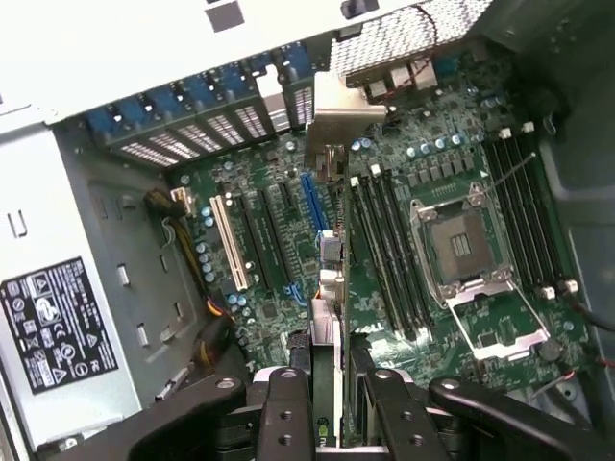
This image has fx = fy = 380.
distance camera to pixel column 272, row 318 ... 34.5 cm.
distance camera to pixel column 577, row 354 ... 34.2 cm.
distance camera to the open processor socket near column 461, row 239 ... 33.9 cm.
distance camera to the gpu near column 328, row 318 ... 14.7 cm.
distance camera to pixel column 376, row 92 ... 32.2 cm.
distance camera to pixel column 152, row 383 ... 22.2 cm.
